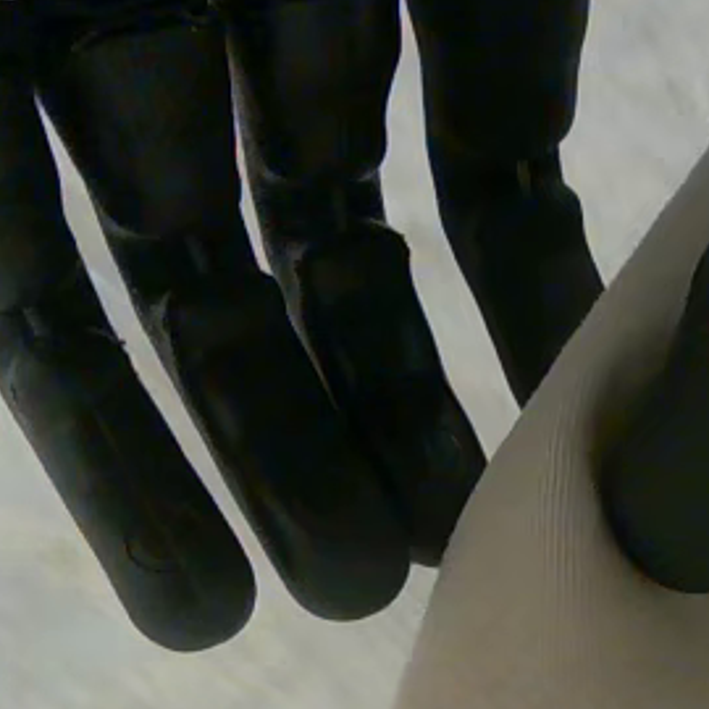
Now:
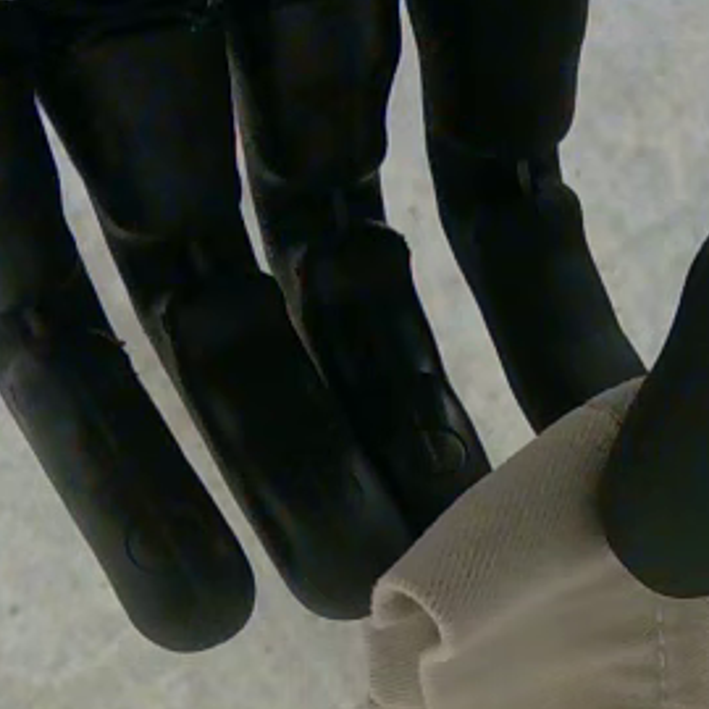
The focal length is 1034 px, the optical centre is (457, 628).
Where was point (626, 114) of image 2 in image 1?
[645, 52]
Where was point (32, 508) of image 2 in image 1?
hidden
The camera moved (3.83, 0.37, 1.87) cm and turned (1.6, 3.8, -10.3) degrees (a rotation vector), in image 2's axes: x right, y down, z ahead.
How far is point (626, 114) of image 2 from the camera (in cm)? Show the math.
In image 1: (645, 52)
Lens distortion: too large to triangulate
Estimated depth ≈ 81.8 cm
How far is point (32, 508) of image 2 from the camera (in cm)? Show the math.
In image 1: hidden, so can't triangulate
Estimated depth ≈ 64.7 cm
